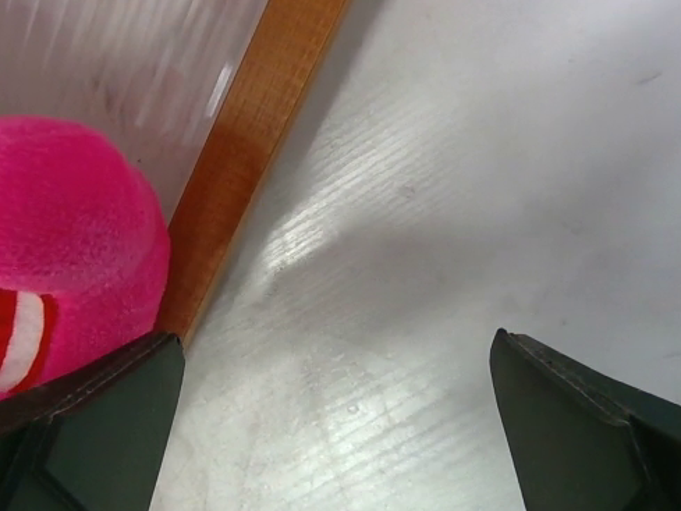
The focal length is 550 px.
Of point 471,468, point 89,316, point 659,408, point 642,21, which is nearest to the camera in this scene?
point 659,408

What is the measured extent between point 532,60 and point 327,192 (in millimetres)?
73

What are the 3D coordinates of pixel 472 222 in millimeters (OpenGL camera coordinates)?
(41, 10, -172)

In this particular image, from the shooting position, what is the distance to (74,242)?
112 mm

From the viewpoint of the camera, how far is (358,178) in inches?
7.01

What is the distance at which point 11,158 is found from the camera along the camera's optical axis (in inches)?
3.85

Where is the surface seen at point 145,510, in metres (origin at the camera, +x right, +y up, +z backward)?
(-0.045, -0.059, -0.125)

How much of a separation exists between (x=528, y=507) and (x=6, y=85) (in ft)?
0.71

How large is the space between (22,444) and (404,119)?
5.30 inches

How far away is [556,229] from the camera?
0.549ft

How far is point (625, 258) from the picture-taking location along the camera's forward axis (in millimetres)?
164

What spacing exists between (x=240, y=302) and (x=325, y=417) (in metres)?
0.05

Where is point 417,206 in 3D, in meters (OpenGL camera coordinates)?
(0.024, 0.015, -0.175)

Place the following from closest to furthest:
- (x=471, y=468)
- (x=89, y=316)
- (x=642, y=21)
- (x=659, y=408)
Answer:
(x=659, y=408) < (x=89, y=316) < (x=642, y=21) < (x=471, y=468)

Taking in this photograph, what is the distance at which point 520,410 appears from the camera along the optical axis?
0.13 meters

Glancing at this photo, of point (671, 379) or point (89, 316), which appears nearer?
point (89, 316)

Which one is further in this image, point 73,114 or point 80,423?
point 73,114

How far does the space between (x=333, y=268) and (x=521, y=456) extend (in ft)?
0.28

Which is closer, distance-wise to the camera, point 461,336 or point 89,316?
point 89,316

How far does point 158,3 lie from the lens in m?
0.18

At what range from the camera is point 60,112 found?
19.6 cm

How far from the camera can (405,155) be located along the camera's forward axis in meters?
0.17
